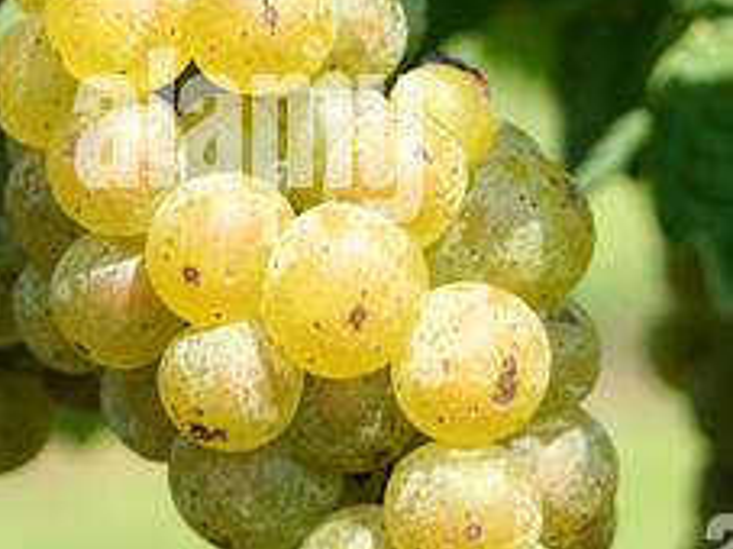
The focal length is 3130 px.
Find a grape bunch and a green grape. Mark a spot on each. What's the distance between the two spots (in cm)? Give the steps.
Grape bunch: pixel (305, 250), depth ≈ 26.8 cm
Green grape: pixel (343, 292), depth ≈ 26.6 cm
Gap in the image plane ≈ 0.5 cm
Depth gap = 26.8 − 26.6 = 0.2 cm
Straight-line distance = √(gap in the image plane² + depth gap²) = √(0.5² + 0.2²) = 0.5 cm
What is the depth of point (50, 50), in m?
0.283
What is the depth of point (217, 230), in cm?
26.9
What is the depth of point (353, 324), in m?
0.266
